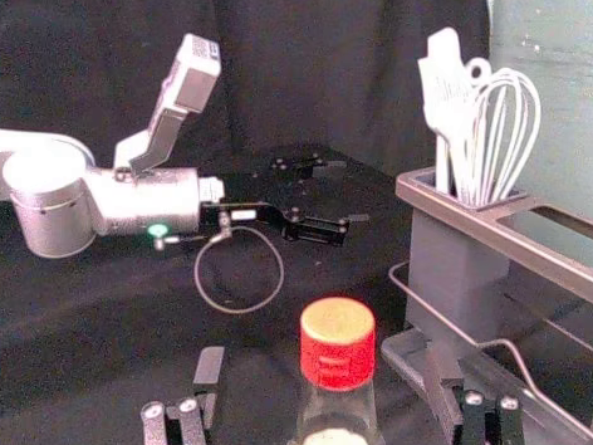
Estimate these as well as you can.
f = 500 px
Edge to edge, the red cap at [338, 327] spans 3 centimetres.
